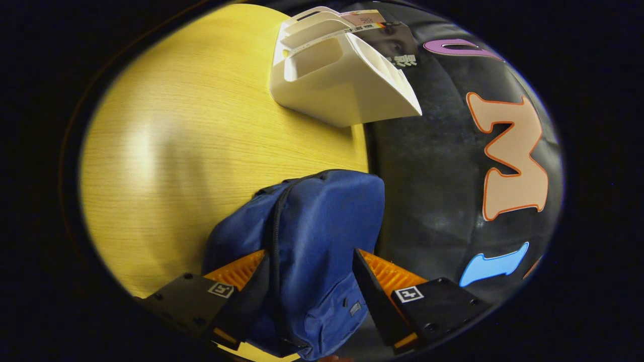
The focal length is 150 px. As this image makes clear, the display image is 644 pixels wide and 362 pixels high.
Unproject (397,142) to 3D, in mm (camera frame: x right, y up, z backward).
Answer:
(192, 146, -332)

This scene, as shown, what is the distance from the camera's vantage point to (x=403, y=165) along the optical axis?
333mm

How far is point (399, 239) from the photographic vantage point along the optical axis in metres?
0.367

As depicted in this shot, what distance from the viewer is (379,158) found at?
0.371m

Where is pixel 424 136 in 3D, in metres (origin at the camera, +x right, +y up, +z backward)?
(0.253, 0.158, -0.280)

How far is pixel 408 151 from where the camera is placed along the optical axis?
31.7 centimetres

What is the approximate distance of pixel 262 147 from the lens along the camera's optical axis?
15.5cm

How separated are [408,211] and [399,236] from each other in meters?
0.084

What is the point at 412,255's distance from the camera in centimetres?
33.9

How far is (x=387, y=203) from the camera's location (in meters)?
0.379

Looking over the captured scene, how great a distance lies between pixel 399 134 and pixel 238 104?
36.1cm

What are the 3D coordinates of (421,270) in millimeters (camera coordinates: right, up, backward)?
(298, -265, -314)

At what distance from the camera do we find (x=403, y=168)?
1.101ft

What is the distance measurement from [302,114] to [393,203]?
0.321 metres

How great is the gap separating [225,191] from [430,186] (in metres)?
0.393

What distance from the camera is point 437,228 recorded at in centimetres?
29.3
